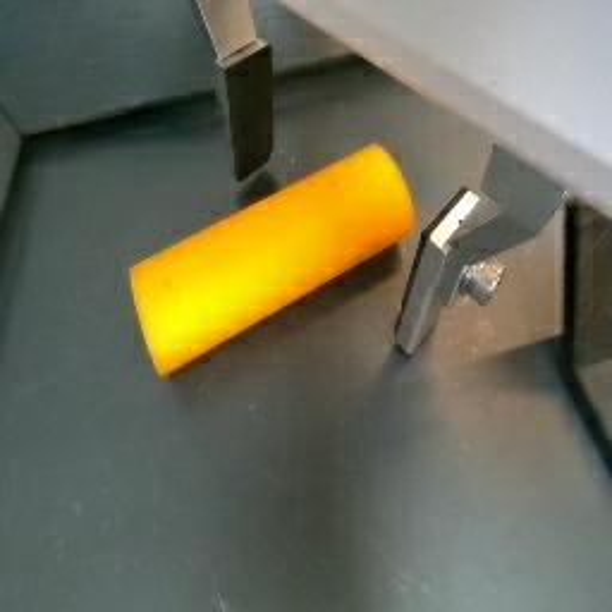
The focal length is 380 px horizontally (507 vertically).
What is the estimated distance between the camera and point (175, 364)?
12.4cm

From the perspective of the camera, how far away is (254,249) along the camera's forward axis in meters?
0.127

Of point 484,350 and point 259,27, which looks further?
point 259,27

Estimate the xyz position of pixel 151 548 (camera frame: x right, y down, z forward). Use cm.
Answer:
(-4.4, 5.3, 11.0)

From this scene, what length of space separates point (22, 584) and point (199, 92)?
16.8cm

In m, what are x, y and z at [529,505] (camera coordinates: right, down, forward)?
(0.068, 0.044, 0.109)

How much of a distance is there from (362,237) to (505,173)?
0.051 metres

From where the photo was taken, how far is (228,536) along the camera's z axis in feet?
0.361

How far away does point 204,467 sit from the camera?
11.9 cm

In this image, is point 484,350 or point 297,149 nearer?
point 484,350

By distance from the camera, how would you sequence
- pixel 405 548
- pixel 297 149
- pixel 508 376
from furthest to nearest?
1. pixel 297 149
2. pixel 508 376
3. pixel 405 548

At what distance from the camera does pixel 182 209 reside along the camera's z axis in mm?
170

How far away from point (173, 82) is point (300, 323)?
0.399 feet

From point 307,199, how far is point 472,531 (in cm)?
9.5

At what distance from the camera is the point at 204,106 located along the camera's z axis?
0.200m

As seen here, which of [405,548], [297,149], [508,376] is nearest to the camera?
[405,548]

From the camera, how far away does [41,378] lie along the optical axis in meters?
0.136

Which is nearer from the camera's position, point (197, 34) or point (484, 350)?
point (484, 350)

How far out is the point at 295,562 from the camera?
10.6cm

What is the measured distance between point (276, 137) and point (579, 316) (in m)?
0.140

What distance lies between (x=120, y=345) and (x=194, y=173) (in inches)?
2.89

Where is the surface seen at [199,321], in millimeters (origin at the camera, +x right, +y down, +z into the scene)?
(-32, 3, 122)

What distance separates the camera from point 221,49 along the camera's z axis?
0.144 meters
